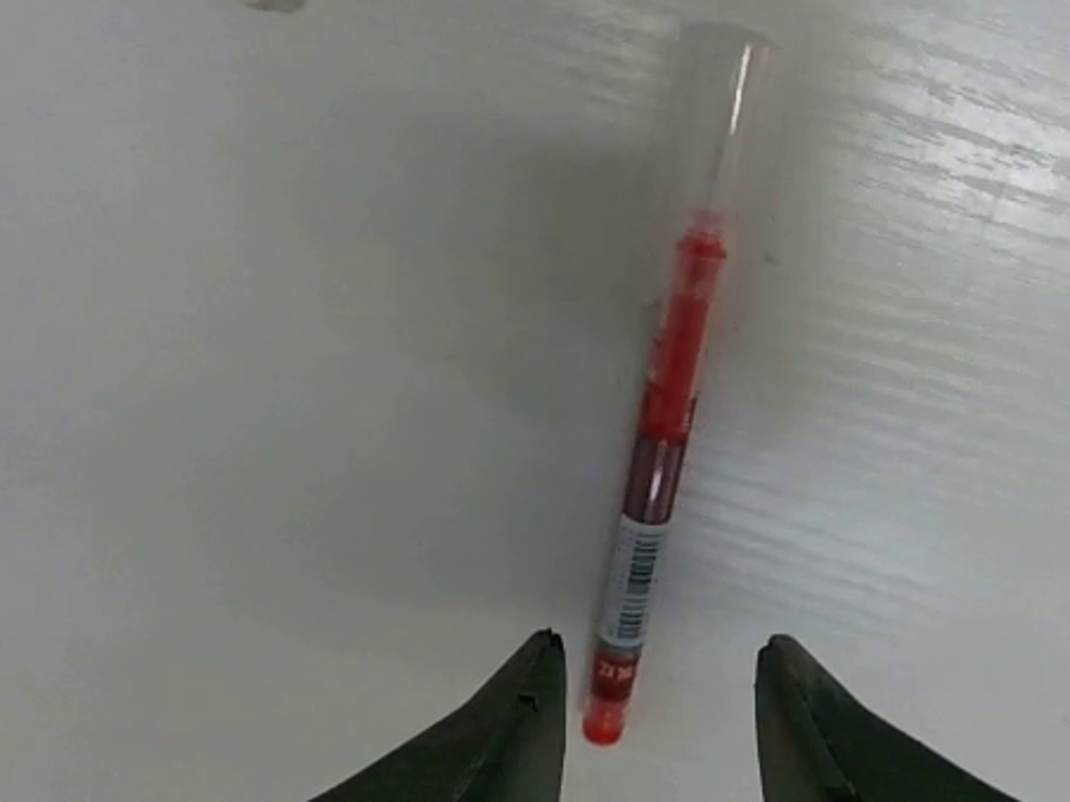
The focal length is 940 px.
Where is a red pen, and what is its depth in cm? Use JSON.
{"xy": [711, 100], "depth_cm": 14.7}
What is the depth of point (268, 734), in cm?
21.7
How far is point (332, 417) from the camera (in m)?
0.18
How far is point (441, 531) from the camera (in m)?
0.19
